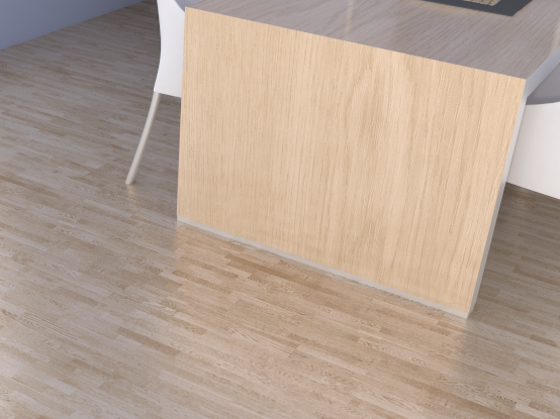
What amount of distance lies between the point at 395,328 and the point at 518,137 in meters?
0.62

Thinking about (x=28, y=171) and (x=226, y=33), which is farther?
(x=28, y=171)

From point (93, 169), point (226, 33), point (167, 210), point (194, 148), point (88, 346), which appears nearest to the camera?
point (88, 346)

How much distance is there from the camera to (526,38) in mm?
2642

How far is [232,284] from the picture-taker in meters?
2.68

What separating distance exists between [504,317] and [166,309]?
0.98 m

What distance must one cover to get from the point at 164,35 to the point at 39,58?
1645 mm

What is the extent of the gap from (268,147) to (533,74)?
0.78 meters

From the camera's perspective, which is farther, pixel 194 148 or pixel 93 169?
pixel 93 169

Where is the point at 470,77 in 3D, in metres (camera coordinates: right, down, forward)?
(0.48, -0.34, 2.38)

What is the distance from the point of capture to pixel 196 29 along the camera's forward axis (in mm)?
2698

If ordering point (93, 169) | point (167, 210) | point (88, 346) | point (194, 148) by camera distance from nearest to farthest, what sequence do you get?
point (88, 346) → point (194, 148) → point (167, 210) → point (93, 169)

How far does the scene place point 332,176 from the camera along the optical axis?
8.76 ft

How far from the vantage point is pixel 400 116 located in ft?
8.21

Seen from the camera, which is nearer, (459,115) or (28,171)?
(459,115)

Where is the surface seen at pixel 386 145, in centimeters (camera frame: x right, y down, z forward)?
(29, -18, 255)

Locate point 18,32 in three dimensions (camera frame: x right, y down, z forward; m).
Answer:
(-1.33, -0.91, 4.54)

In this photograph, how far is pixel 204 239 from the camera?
2.91m

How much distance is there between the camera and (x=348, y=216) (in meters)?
2.70

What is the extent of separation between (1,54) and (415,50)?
263 centimetres

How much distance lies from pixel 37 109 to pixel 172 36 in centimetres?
110

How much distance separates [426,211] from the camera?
2.57m

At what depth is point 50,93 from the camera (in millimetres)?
3969
